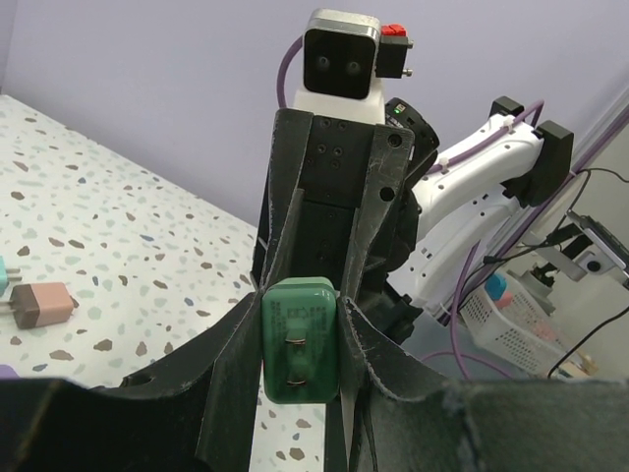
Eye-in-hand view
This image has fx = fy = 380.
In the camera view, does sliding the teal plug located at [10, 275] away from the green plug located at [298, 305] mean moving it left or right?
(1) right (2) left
(2)
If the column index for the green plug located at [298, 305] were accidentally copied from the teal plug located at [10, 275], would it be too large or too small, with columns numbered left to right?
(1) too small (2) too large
(1)
